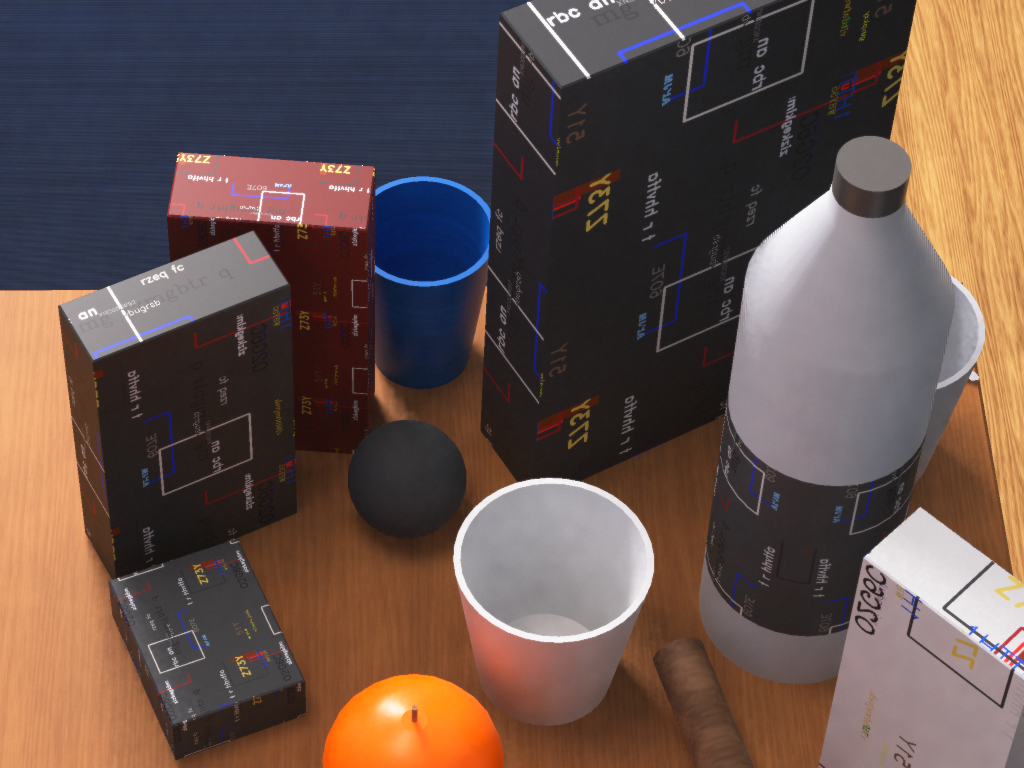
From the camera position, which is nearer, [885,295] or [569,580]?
[885,295]

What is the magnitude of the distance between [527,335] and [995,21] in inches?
63.84

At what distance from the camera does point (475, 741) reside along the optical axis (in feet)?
4.454

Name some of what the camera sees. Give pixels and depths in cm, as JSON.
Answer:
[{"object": "box", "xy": [183, 405], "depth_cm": 140.1}, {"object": "cup", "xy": [554, 588], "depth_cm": 146.3}]

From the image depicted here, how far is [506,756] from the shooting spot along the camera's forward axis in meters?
1.430

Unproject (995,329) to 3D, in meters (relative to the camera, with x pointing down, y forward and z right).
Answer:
(-0.047, 2.724, 0.421)

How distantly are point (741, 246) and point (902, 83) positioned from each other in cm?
149.1

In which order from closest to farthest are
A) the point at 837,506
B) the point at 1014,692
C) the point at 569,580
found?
the point at 1014,692, the point at 837,506, the point at 569,580

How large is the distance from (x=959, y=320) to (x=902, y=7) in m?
0.182

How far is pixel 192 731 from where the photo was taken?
140.9 centimetres

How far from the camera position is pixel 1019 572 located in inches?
100.93

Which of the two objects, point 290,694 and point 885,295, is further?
point 290,694

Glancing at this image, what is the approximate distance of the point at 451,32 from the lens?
6.258 feet

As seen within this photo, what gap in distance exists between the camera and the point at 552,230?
1362 millimetres

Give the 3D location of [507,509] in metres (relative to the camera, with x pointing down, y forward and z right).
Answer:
(0.057, 1.420, -0.002)

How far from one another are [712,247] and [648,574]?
16.0 centimetres

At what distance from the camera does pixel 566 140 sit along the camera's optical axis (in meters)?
1.320

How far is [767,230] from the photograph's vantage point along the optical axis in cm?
145.4
